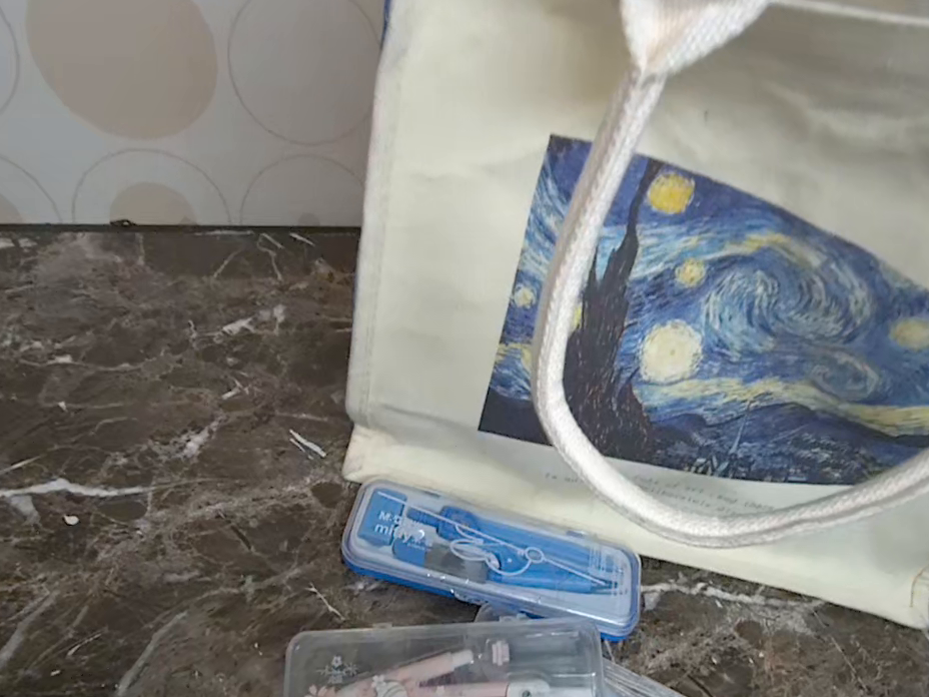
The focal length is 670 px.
Question: What's your best estimate of how long the case @ [423, 541] is, in mm? Tell me briefly.
Answer: 156 mm end to end.

Question: Please work out how wide the case @ [423, 541] is. [mm] Tell me briefly.
Answer: Maybe 47 mm.

Question: How far are the case @ [423, 541] and the canvas bag @ [897, 194] from each other, in mm? Tell me briefly.
Answer: Approximately 248 mm.

Question: I need to know which of the canvas bag and the case @ [423, 541] is farther from the camera. Tell me briefly.
Answer: It's the case.

